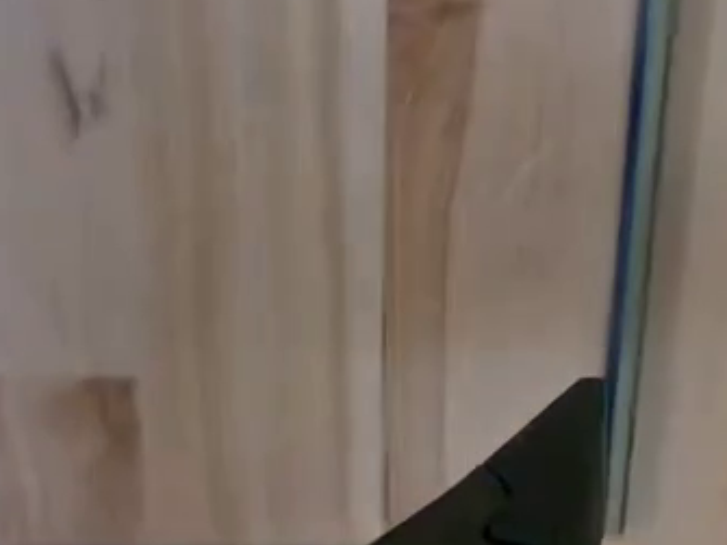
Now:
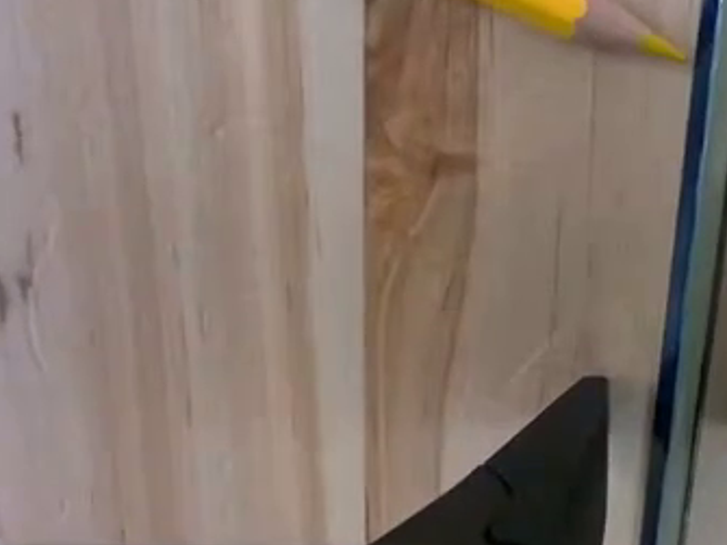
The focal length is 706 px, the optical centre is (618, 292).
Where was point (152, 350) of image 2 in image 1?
[203, 161]
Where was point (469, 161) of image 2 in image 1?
[471, 3]
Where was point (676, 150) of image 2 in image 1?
[629, 2]
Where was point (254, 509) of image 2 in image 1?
[285, 307]
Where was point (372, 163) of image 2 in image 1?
[393, 3]
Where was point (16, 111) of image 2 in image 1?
out of view
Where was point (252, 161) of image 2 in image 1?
out of view
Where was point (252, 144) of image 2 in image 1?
out of view
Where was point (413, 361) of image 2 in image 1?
[423, 173]
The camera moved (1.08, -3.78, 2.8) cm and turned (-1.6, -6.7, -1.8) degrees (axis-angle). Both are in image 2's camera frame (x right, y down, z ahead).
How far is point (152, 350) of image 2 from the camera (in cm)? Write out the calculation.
Match in image 1: (203, 161)
Lens distortion: small
Without the rotation = (203, 161) rotated by (1.6, 6.7, 1.8) degrees = (310, 138)
Shift in y = 138 - 350 = -212 px
Pixels from centre = 138 - 292 = -154 px
Depth = (focal length * move down - pixels from centre * move ahead) / shift = (706 * (-3.78) - (-154) * 2.8) / (-212) = (-2668.68 - (-431.2)) / (-212) = -2237.48 / (-212) = 10.6 cm
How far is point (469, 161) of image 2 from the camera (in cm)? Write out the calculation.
Match in image 1: (471, 3)
Lens distortion: small
Without the rotation = (471, 3) rotated by (1.6, 6.7, 1.8) degrees = (564, -18)
Shift in y = -18 - 161 = -179 px
Pixels from centre = -18 - 292 = -310 px
Depth = (focal length * move down - pixels from centre * move ahead) / shift = (706 * (-3.78) - (-310) * 2.8) / (-179) = (-2668.68 - (-868)) / (-179) = -1800.68 / (-179) = 10.1 cm
